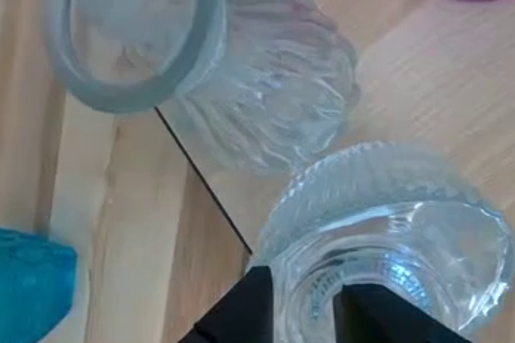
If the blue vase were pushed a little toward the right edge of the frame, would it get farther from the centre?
no
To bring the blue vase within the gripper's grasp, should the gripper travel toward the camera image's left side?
yes
